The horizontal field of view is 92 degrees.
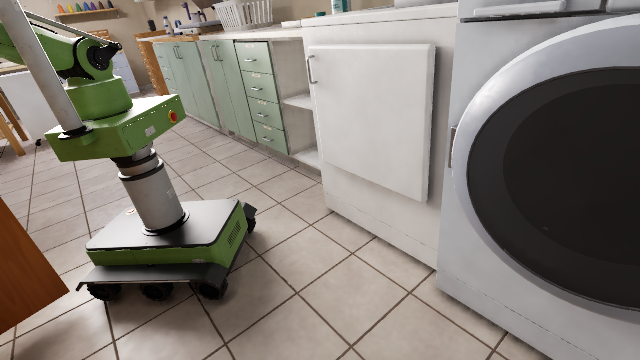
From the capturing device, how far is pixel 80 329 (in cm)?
119.5

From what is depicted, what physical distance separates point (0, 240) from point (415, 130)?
1475mm

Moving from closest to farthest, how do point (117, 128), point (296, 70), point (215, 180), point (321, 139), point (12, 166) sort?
point (117, 128)
point (321, 139)
point (296, 70)
point (215, 180)
point (12, 166)

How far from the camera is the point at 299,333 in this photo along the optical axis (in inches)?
41.99

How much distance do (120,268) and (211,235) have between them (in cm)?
40.7

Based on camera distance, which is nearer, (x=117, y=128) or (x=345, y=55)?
(x=117, y=128)

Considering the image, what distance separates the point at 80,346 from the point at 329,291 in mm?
928

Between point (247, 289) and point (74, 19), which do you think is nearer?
point (247, 289)

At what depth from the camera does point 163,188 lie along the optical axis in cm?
122.5

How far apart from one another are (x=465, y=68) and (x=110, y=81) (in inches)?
42.71

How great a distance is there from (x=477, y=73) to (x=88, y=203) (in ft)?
7.918

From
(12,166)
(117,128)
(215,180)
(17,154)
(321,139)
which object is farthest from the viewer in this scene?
(17,154)

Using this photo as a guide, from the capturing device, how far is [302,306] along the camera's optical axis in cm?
116.2

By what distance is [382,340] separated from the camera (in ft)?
3.308

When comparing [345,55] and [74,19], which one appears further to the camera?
[74,19]

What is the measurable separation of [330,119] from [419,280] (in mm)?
733

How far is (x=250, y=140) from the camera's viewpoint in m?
2.715

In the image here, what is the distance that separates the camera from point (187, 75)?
301.3cm

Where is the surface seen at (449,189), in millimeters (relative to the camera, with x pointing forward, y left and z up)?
(919, -384, -28)

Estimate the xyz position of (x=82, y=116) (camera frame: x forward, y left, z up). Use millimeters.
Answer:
(1031, 789, 211)

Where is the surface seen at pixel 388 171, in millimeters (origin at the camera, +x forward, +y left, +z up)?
(1147, -253, 31)

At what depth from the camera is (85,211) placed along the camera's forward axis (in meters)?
2.015

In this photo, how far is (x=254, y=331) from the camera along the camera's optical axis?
3.592 feet
